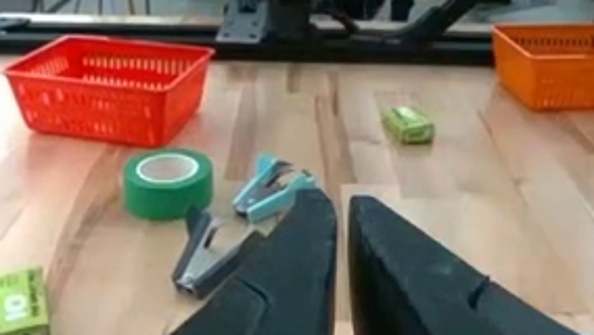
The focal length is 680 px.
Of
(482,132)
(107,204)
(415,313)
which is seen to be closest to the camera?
(415,313)

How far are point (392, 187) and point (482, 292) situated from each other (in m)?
0.429

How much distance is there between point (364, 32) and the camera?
0.776m

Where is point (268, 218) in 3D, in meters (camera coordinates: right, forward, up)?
(-0.019, 0.458, -0.033)

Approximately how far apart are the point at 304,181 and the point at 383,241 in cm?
39.3

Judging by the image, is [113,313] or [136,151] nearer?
[113,313]

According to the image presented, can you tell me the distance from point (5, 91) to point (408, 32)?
17.05 inches

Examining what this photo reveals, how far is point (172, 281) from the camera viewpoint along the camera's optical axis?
1.294ft

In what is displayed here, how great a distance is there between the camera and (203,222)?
1.352 feet

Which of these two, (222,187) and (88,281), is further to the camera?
(222,187)

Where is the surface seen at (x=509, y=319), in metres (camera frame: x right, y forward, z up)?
(0.021, 0.068, -0.015)

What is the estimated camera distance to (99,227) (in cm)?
43.8

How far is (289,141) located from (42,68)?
229 millimetres

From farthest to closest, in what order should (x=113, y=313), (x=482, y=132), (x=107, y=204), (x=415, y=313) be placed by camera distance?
(x=482, y=132)
(x=107, y=204)
(x=113, y=313)
(x=415, y=313)

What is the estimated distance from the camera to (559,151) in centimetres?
56.0

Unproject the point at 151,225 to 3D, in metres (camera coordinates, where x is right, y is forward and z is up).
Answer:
(-0.095, 0.445, -0.037)

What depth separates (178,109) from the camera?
0.557m

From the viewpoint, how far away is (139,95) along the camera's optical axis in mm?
518

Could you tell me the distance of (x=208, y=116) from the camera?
60.1cm

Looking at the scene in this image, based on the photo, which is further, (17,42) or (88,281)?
(17,42)

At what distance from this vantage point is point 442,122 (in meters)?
0.601

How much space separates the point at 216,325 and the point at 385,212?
0.040m

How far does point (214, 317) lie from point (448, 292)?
0.025 meters
